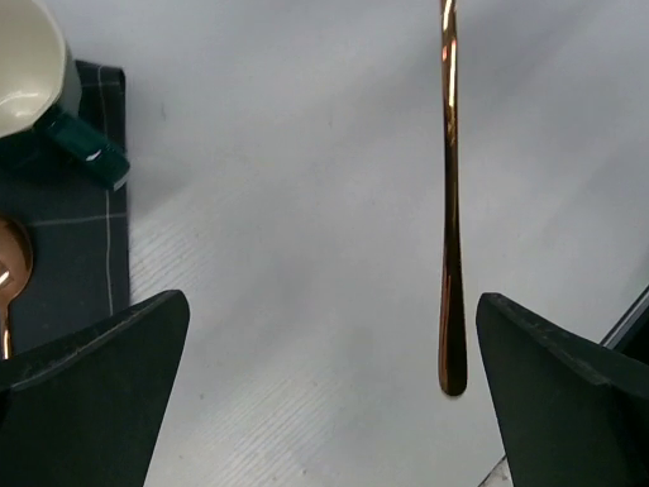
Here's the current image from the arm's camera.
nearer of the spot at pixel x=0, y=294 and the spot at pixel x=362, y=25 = The spot at pixel x=0, y=294
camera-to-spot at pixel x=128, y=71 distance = 34.0 centimeters
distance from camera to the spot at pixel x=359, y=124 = 38.0 centimeters
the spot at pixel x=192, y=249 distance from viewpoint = 33.7 centimeters
